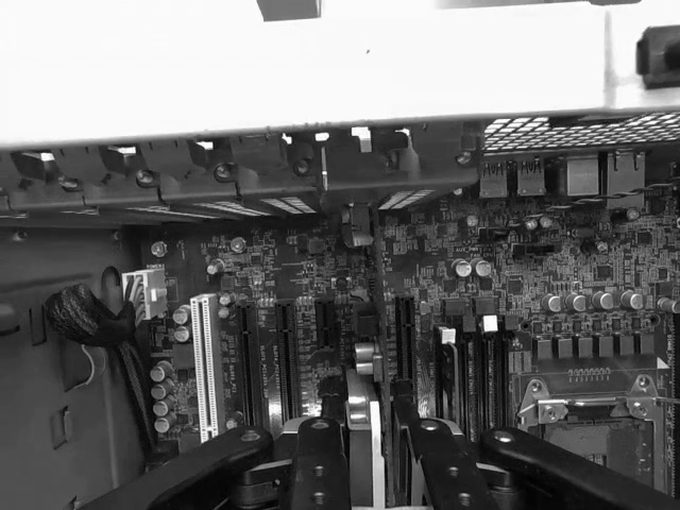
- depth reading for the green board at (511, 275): 21 centimeters.
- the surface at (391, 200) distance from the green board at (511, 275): 10 centimeters.
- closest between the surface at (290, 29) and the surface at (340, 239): The surface at (290, 29).
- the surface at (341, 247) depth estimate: 22 centimeters.
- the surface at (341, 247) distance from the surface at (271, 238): 4 centimeters.
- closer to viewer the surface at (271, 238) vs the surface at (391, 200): The surface at (391, 200).
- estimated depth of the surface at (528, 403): 22 centimeters.
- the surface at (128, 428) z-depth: 21 centimeters.
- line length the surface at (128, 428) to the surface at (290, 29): 21 centimeters.
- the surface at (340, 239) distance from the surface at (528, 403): 13 centimeters.
